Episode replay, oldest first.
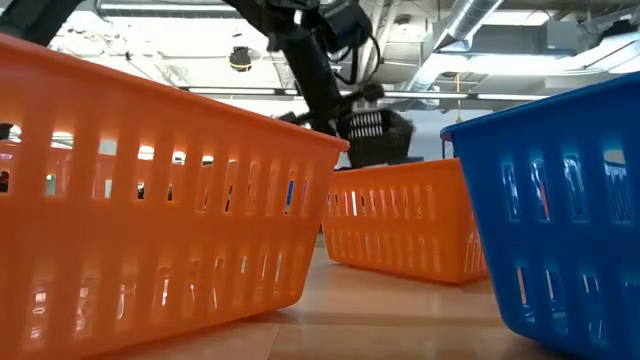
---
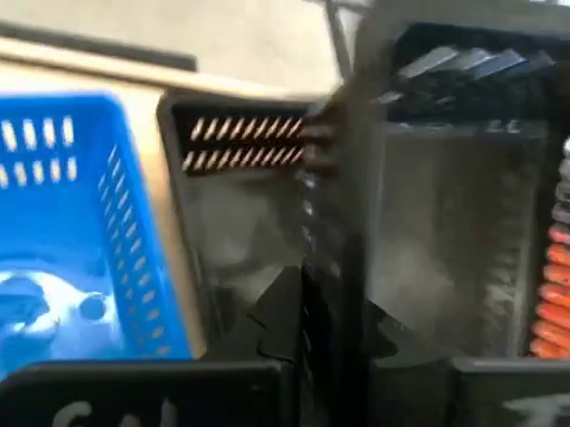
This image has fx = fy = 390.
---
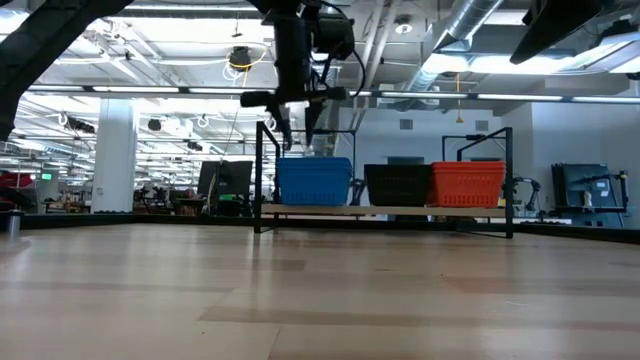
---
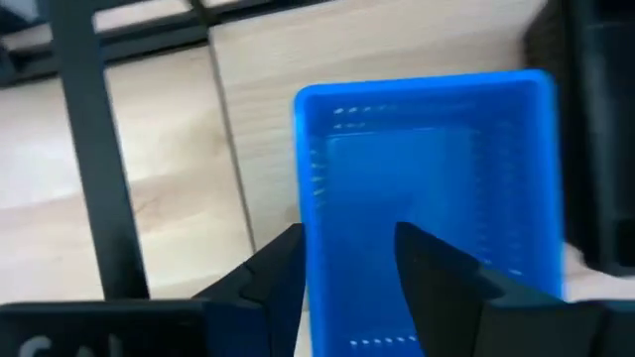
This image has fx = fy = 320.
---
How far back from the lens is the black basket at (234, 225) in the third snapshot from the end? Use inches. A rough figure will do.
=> Around 9 inches.
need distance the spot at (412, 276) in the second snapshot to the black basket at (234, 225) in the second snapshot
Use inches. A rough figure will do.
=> Around 4 inches, point to point.
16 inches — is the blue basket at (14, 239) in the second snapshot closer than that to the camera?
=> Yes.
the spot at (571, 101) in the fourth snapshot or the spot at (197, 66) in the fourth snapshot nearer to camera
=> Closer: the spot at (571, 101) in the fourth snapshot
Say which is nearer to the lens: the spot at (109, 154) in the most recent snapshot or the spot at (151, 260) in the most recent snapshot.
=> Pretty sure it's the spot at (109, 154) in the most recent snapshot.
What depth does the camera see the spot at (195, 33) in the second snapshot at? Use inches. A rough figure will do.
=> 57 inches from the camera.
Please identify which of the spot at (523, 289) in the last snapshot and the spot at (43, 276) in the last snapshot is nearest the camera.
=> It's the spot at (523, 289) in the last snapshot.
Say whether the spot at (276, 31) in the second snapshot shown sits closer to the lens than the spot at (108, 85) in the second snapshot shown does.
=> No.
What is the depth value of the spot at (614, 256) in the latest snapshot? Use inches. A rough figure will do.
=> Depth: 6 inches.
